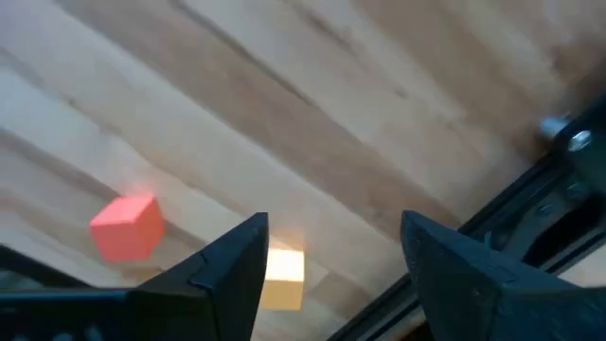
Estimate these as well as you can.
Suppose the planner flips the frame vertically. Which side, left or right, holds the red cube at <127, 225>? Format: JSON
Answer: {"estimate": "left"}
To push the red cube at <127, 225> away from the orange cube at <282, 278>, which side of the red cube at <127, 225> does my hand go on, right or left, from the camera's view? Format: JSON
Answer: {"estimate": "right"}
